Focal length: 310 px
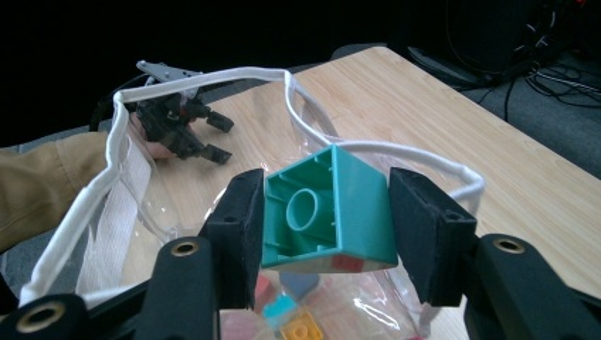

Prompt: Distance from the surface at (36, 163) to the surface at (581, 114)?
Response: The surface at (581, 114) and the surface at (36, 163) are 195.9 centimetres apart.

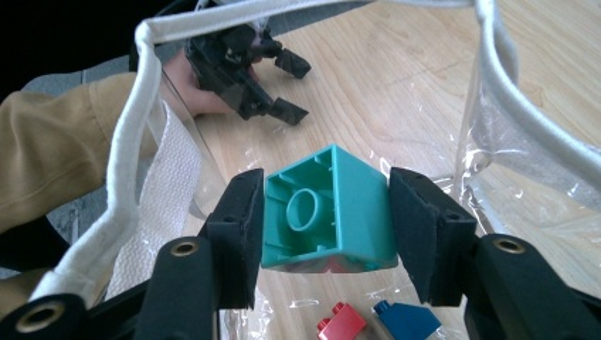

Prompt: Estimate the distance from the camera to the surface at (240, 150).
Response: The distance from the camera to the surface at (240, 150) is 34.1 centimetres.

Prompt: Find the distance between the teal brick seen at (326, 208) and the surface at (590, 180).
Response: The distance separating the teal brick seen at (326, 208) and the surface at (590, 180) is roughly 7.6 centimetres.

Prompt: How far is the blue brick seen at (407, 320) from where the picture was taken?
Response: From where the picture was taken, the blue brick seen at (407, 320) is about 21.1 centimetres away.

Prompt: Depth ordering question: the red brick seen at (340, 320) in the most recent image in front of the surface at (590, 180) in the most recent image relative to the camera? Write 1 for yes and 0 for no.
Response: 0

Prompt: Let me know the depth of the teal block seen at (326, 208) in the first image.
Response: The teal block seen at (326, 208) in the first image is at a depth of 10.8 centimetres.

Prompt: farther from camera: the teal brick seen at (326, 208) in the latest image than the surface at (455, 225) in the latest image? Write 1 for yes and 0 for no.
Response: 1

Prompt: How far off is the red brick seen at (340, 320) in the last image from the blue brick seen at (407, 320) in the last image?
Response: The distance separating the blue brick seen at (407, 320) in the last image and the red brick seen at (340, 320) in the last image is roughly 4.7 centimetres.

